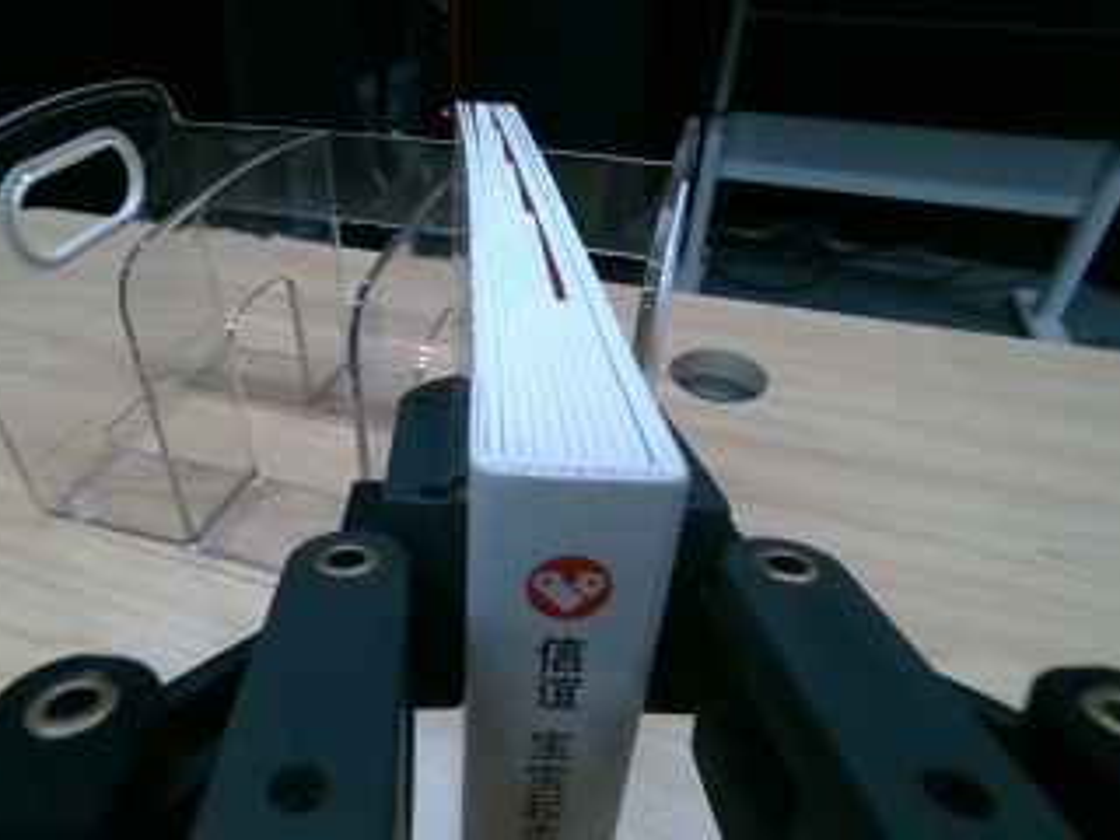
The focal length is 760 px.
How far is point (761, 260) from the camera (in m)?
1.917
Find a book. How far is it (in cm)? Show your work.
Position in the image: (561, 404)
Endpoints: (472, 471), (689, 469)
Apparent span = √((689 − 472)² + (471 − 469)²) = 217 px
Actual span ≈ 1.9 cm
Depth = focal length × actual span / apparent span = 760 × 1.9 / 217 = 6.7 cm
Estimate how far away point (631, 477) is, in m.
0.065
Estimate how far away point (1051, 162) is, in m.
1.479
